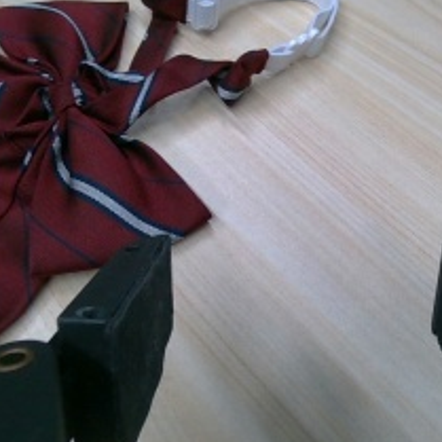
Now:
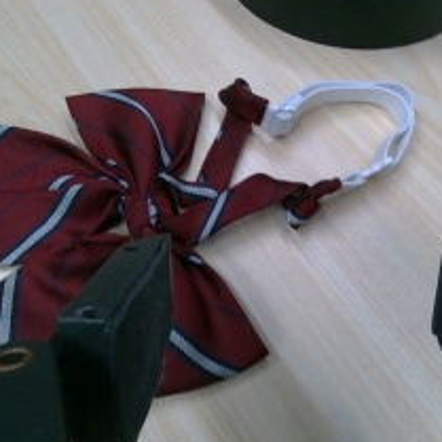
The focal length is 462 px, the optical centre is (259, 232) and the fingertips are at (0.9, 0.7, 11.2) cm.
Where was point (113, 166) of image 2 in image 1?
[34, 62]
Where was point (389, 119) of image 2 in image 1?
[313, 10]
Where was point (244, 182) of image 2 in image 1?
[169, 62]
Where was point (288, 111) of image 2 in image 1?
out of view
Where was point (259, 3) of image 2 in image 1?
out of view
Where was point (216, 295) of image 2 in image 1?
[150, 168]
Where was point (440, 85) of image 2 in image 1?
out of view
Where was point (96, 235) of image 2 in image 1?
[20, 127]
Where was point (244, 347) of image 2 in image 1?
[185, 214]
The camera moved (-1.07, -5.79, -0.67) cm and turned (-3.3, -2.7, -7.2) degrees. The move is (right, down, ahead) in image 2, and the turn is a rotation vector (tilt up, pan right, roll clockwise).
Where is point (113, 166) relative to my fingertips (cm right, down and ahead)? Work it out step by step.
Same point in image 1: (34, 62)
Lens distortion: small
Corrected for the turn = (34, 62) rotated by (3.3, 2.7, 7.2) degrees = (80, 9)
Parallax in y = 9 - 166 = -157 px
Pixels from centre = 9 - 232 = -223 px
Depth = (focal length * move down - pixels from centre * move ahead) / parallax = (462 * (-5.79) - (-223) * (-0.67)) / (-157) = (-2674.98 - 149.41) / (-157) = -2824.39 / (-157) = 18.0 cm
Right of the camera = (x - centre x) * depth / focal length = (113 - 259) * 18.0 / 462 = -5.7 cm
Down from the camera = (y - centre y) * depth / focal length = (166 - 232) * 18.0 / 462 = -2.6 cm
From the fingertips = (right, down, depth) - fingertips = (-5.7, -2.6, 18.0) - (0.9, 0.7, 11.2) = (-6.6, -3.3, 6.8) cm
Is that point where the fingertips would close? no
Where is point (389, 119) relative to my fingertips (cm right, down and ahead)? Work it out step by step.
Same point in image 1: (313, 10)
Lens distortion: small
Corrected for the turn = (313, 10) rotated by (3.3, 2.7, 7.2) degrees = (367, -15)
Parallax in y = -15 - 119 = -134 px
Pixels from centre = -15 - 232 = -247 px
Depth = (focal length * move down - pixels from centre * move ahead) / parallax = (462 * (-5.79) - (-247) * (-0.67)) / (-134) = (-2674.98 - 165.49) / (-134) = -2840.47 / (-134) = 21.2 cm
Right of the camera = (x - centre x) * depth / focal length = (389 - 259) * 21.2 / 462 = 6.0 cm
Down from the camera = (y - centre y) * depth / focal length = (119 - 232) * 21.2 / 462 = -5.2 cm
From the fingertips = (right, down, depth) - fingertips = (6.0, -5.2, 21.2) - (0.9, 0.7, 11.2) = (5.1, -5.9, 10.0) cm
Is that point where the fingertips would close? no
